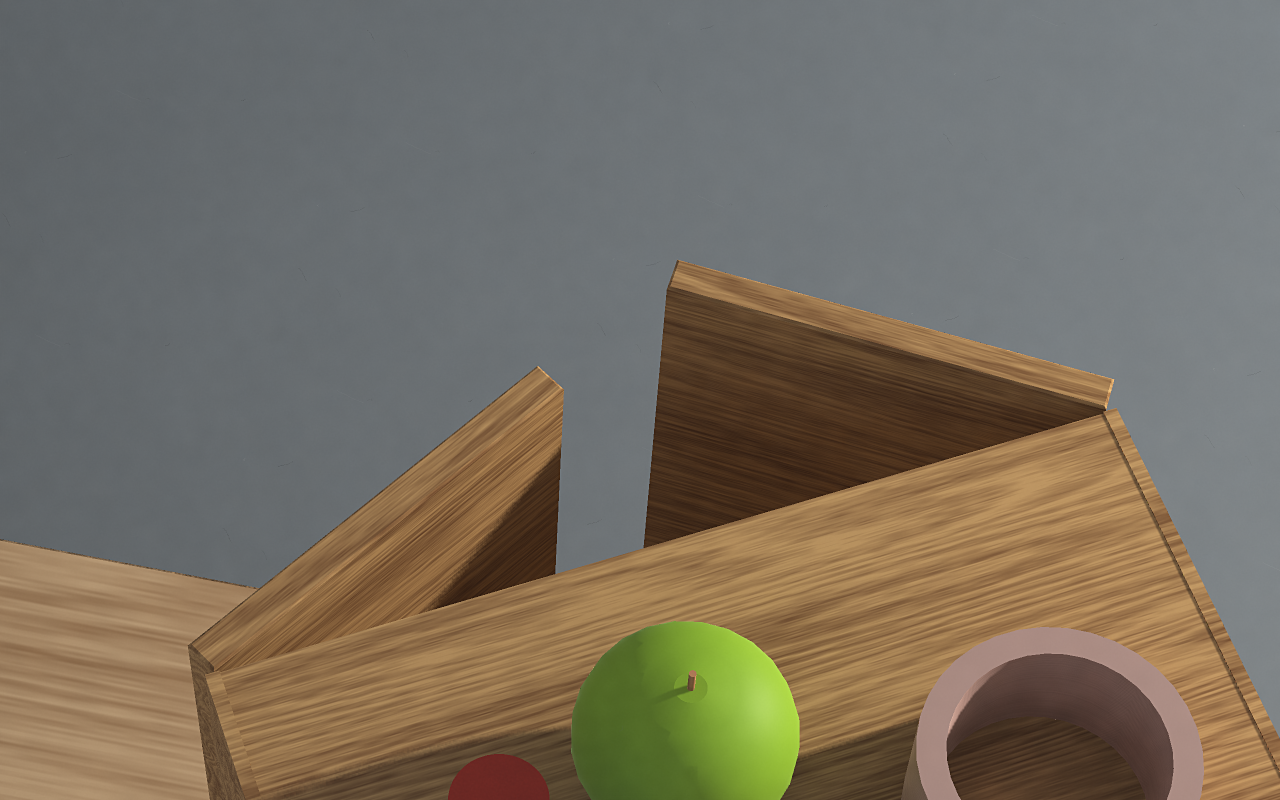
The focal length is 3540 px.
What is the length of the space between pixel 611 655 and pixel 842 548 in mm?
127

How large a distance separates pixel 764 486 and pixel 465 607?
0.690 feet

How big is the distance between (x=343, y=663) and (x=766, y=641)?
0.149 metres

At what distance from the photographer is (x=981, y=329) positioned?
2694 mm

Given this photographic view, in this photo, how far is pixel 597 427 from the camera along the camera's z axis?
2.634 m

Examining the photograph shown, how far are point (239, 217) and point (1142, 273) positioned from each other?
0.696 m

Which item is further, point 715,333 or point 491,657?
point 715,333

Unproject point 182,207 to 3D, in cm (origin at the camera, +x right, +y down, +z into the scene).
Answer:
(-35.2, -14.8, 272.1)

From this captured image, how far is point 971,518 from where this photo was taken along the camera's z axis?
128.0 cm

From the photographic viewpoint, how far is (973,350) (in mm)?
1317

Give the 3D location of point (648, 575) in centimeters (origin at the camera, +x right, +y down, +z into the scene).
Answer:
(0.3, 6.3, 126.2)

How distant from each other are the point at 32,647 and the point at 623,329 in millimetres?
989

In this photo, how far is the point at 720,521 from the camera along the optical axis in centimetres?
146.0

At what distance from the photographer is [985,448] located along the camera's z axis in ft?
4.250

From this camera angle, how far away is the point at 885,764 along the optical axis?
1.227m

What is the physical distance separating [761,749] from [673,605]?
4.21 inches

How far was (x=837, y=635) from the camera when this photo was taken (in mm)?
1253

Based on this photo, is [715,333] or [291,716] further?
[715,333]

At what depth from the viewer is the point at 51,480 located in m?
2.591

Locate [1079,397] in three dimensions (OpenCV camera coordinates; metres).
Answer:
(0.162, -0.001, 1.309)
